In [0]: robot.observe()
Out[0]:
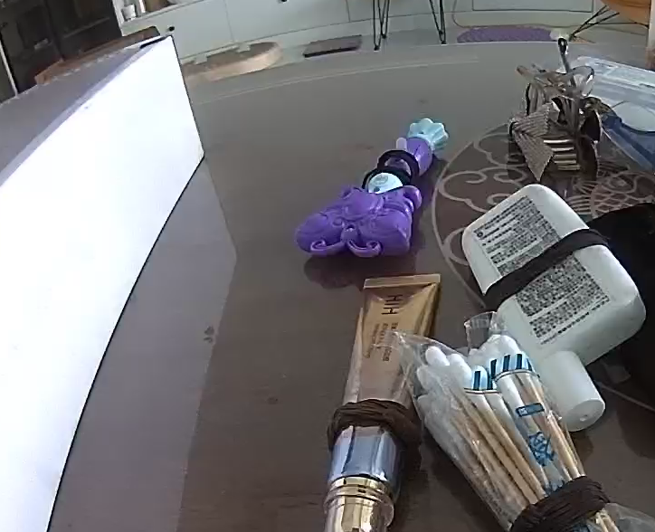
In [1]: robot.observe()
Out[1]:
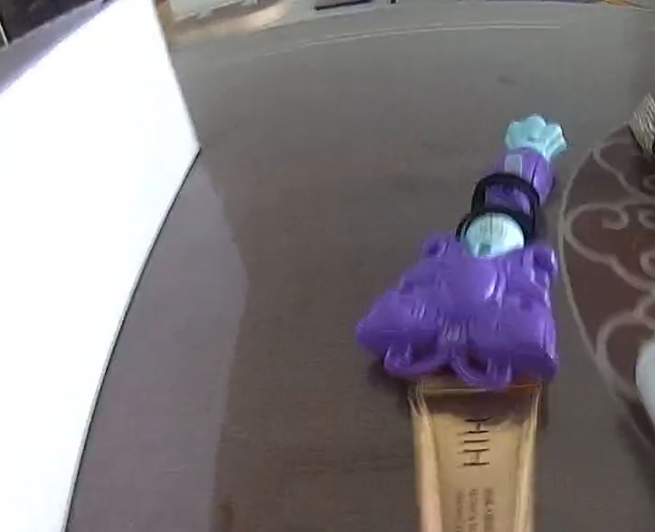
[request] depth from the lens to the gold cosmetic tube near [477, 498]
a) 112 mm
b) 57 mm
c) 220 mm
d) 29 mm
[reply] a
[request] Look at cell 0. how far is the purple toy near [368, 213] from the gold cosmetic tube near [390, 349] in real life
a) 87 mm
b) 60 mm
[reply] a
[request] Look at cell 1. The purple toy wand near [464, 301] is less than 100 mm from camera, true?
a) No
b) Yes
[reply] a
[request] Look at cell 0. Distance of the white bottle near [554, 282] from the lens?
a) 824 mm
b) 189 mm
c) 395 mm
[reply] b
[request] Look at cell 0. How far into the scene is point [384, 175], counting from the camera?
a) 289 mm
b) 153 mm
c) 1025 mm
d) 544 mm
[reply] a
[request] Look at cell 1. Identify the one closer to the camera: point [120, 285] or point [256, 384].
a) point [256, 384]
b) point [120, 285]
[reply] a
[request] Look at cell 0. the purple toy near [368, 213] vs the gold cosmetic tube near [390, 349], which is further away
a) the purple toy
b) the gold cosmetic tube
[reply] a
